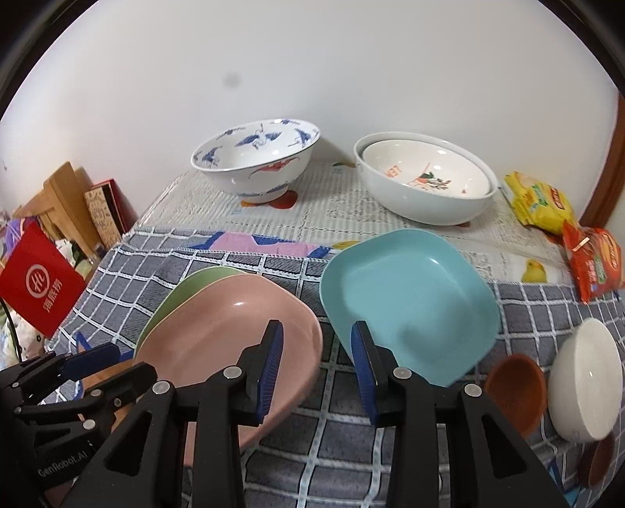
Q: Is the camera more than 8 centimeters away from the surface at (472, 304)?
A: yes
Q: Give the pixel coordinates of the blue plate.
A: (410, 301)
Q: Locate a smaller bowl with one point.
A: (426, 172)
